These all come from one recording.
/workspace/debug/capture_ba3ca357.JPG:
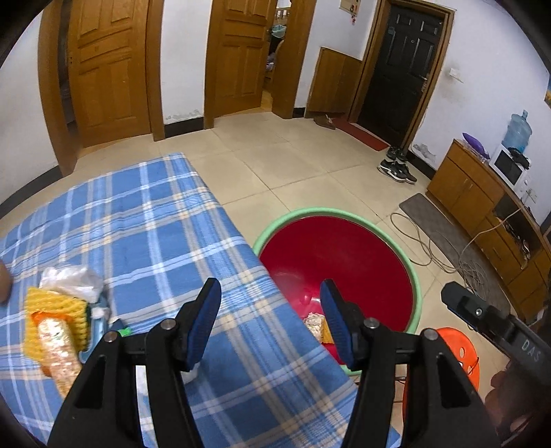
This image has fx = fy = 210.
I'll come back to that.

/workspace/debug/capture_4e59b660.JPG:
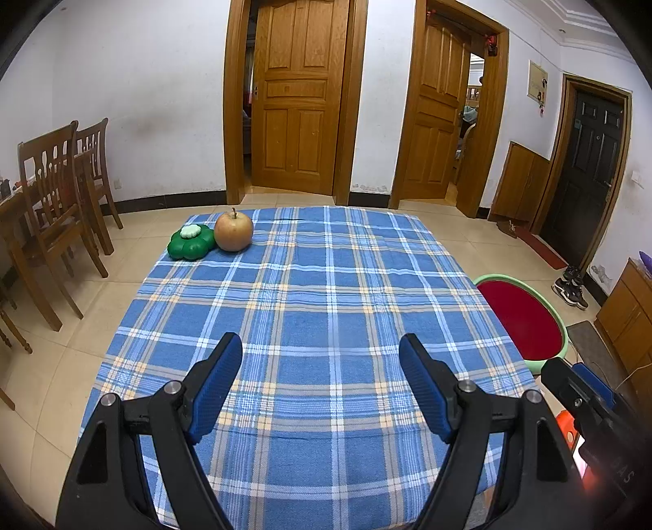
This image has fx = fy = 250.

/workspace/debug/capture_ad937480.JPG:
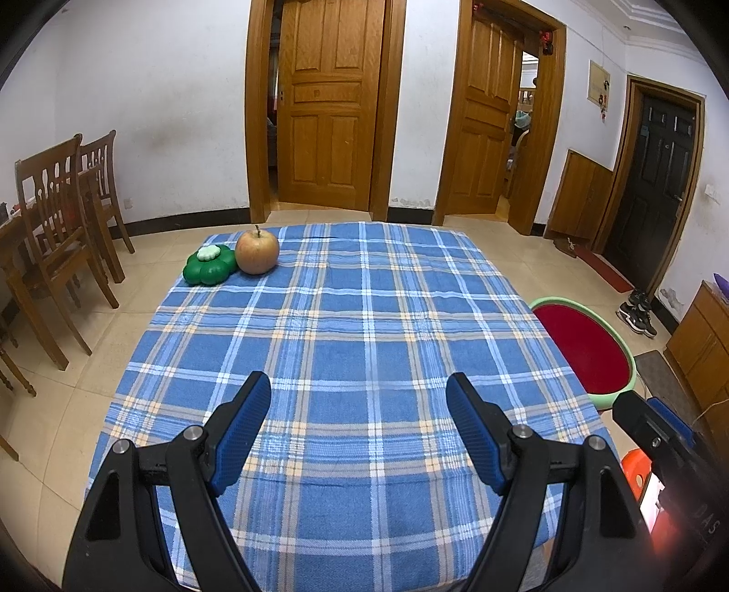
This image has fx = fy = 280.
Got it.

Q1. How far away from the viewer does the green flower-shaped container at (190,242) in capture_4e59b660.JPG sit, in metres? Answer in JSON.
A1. {"answer_m": 0.38}

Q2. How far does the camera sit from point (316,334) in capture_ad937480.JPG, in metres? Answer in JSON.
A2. {"answer_m": 0.31}

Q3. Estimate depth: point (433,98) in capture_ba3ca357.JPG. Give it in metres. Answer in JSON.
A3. {"answer_m": 1.39}

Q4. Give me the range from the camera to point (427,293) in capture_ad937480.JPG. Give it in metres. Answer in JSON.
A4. {"answer_m": 0.39}

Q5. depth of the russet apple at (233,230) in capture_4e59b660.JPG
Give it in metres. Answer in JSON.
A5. {"answer_m": 0.38}

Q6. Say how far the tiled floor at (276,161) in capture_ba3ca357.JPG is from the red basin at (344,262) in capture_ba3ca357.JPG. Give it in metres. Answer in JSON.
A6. {"answer_m": 1.17}

